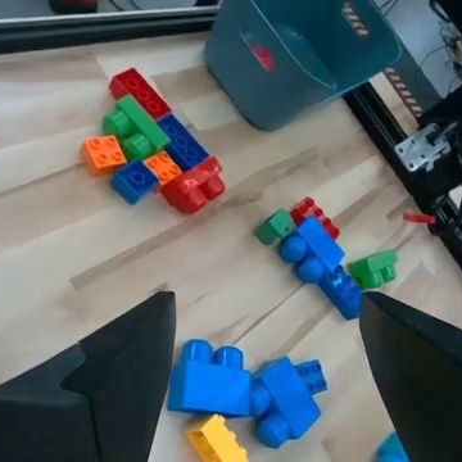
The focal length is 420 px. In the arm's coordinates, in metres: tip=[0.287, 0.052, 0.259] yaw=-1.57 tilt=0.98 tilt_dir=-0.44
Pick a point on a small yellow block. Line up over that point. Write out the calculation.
Small yellow block: at (212, 438)
Spot straight below the gripper: (54, 404)
Offset right in the image ≈ 0.117 m
Offset up in the image ≈ -0.020 m
Image right, in the arm's axes = (cos(yaw), sin(yaw)) = (cos(-1.57), sin(-1.57)) = (0.001, -1.000)
Image up, in the arm's axes = (-sin(yaw), cos(yaw)) = (1.000, 0.001)
Move = offset right × image right + offset up × image up = 0.117 × (0.001, -1.000) + (-0.020) × (1.000, 0.001) = (-0.020, -0.117) m
Target = tip + move = (0.287, 0.052) + (-0.020, -0.117) = (0.267, -0.065) m
Length of the move = √((-0.020)² + (-0.117)²) = 0.119 m
Already lined up (within 0.02 m)? 0.119 ≥ 0.02, so no
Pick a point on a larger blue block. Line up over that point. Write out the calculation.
Larger blue block: at (340, 289)
Spot straight below the gripper: (54, 404)
Offset right in the image ≈ 0.288 m
Offset up in the image ≈ 0.142 m
Image right, in the arm's axes = (cos(yaw), sin(yaw)) = (cos(-1.57), sin(-1.57)) = (0.001, -1.000)
Image up, in the arm's axes = (-sin(yaw), cos(yaw)) = (1.000, 0.001)
Move = offset right × image right + offset up × image up = 0.288 × (0.001, -1.000) + 0.142 × (1.000, 0.001) = (0.142, -0.288) m
Target = tip + move = (0.287, 0.052) + (0.142, -0.288) = (0.429, -0.236) m
Length of the move = √(0.142² + (-0.288)²) = 0.321 m
Already lined up (within 0.02 m)? 0.321 ≥ 0.02, so no
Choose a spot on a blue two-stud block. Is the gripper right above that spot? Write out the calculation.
Blue two-stud block: at (135, 180)
Spot straight below the gripper: (54, 404)
Offset right in the image ≈ 0.031 m
Offset up in the image ≈ 0.204 m
Image right, in the arm's axes = (cos(yaw), sin(yaw)) = (cos(-1.57), sin(-1.57)) = (0.001, -1.000)
Image up, in the arm's axes = (-sin(yaw), cos(yaw)) = (1.000, 0.001)
Move = offset right × image right + offset up × image up = 0.031 × (0.001, -1.000) + 0.204 × (1.000, 0.001) = (0.204, -0.031) m
Target = tip + move = (0.287, 0.052) + (0.204, -0.031) = (0.491, 0.021) m
Length of the move = √(0.204² + (-0.031)²) = 0.206 m
Lined up (within 0.02 m)? 0.206 ≥ 0.02, so no
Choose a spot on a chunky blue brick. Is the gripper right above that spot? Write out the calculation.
Chunky blue brick: at (186, 152)
Spot straight below the gripper: (54, 404)
Offset right in the image ≈ 0.080 m
Offset up in the image ≈ 0.256 m
Image right, in the arm's axes = (cos(yaw), sin(yaw)) = (cos(-1.57), sin(-1.57)) = (0.001, -1.000)
Image up, in the arm's axes = (-sin(yaw), cos(yaw)) = (1.000, 0.001)
Move = offset right × image right + offset up × image up = 0.080 × (0.001, -1.000) + 0.256 × (1.000, 0.001) = (0.256, -0.080) m
Target = tip + move = (0.287, 0.052) + (0.256, -0.080) = (0.543, -0.028) m
Length of the move = √(0.256² + (-0.080)²) = 0.268 m
Lined up (within 0.02 m)? 0.268 ≥ 0.02, so no
